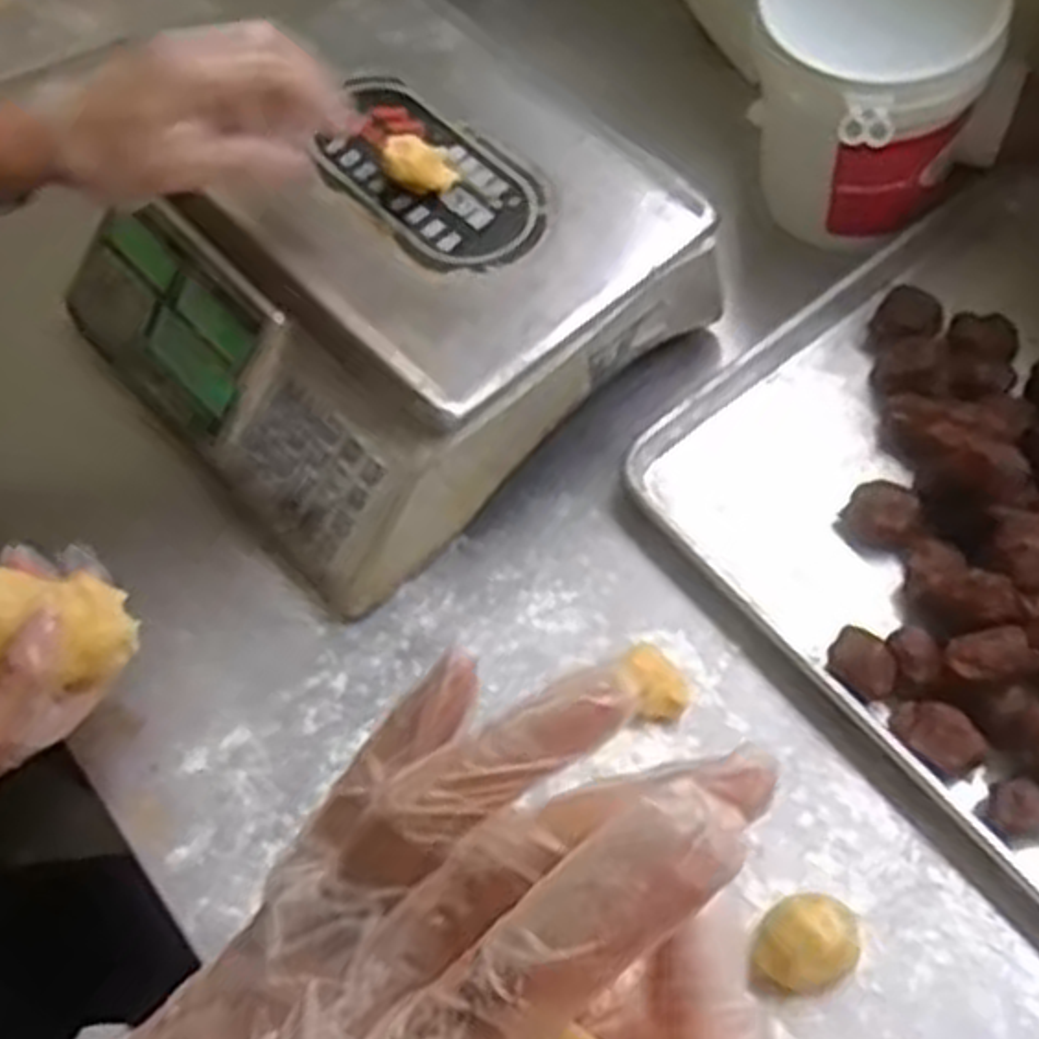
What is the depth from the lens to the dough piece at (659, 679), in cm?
79.7
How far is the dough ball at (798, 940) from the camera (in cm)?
71.6
